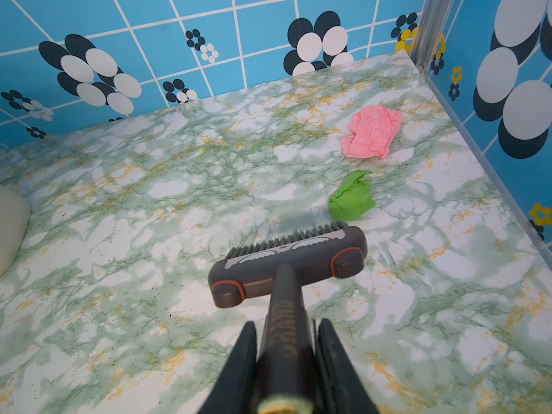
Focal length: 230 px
A gripper closing on the pink scrap at pixel [376, 122] needs an opening of about 79 millimeters.
Going straight from the green paper scrap at pixel [351, 201] to the pink scrap at pixel [376, 122] covers 151 millimeters.
